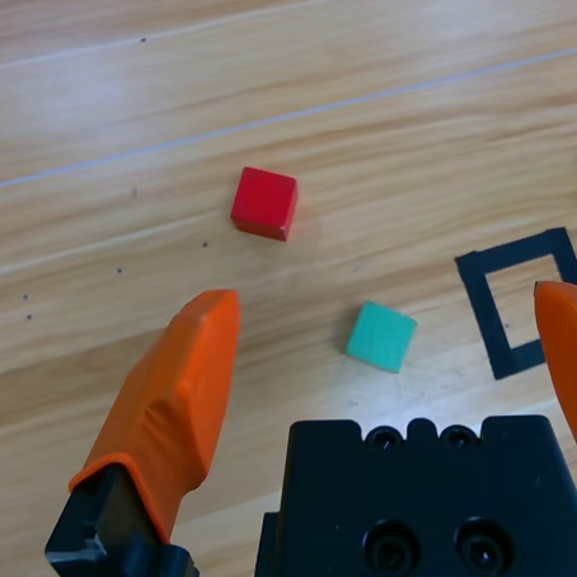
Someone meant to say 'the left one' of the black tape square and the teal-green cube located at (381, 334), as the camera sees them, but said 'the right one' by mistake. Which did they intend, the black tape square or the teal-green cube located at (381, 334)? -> the teal-green cube
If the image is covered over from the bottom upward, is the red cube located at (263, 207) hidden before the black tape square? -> no
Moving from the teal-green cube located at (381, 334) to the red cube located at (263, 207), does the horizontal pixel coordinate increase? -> no
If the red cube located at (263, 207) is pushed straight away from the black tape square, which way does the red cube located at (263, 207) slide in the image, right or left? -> left
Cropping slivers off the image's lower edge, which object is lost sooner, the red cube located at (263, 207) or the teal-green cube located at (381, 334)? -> the teal-green cube
